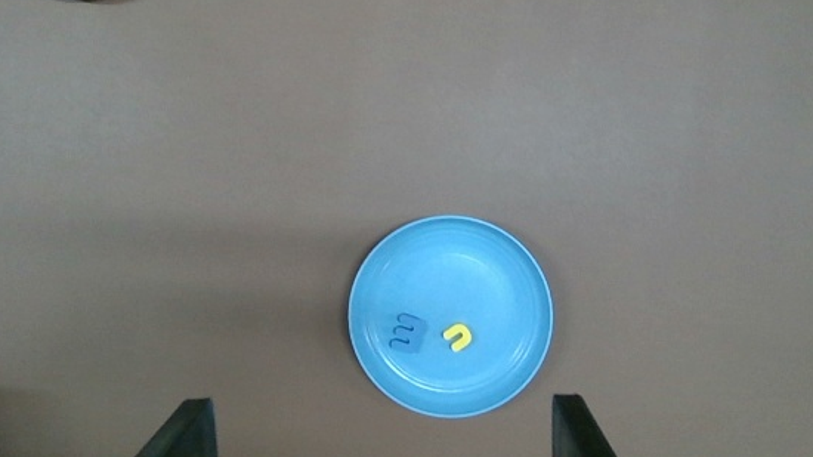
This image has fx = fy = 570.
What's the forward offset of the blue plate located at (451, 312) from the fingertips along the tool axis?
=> 0.394 meters
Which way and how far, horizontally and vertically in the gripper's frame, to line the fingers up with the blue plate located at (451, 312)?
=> 0.043 meters right; 0.102 meters down
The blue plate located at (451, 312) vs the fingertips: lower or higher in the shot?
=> higher
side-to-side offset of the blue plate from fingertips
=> 0.043 meters right
